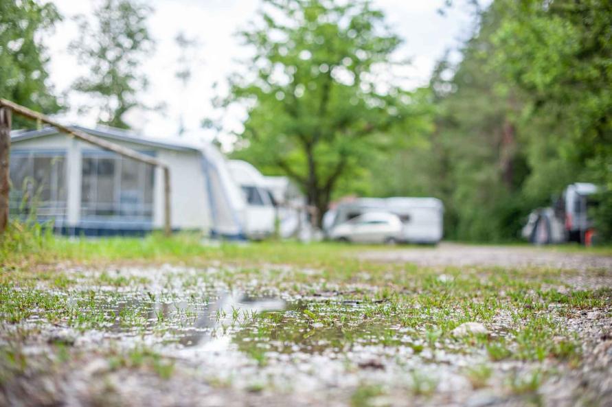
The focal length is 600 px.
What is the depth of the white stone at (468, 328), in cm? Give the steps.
Edge pixels: (451, 332), (487, 329)
Real span ≈ 21.7 cm
Span in the image = sqrt((487 - 451)^2 + (332 - 329)^2) = 36 px
Distance from the camera = focal length * real span / span in the image = 600 * 21.7 / 36 = 361.7 cm
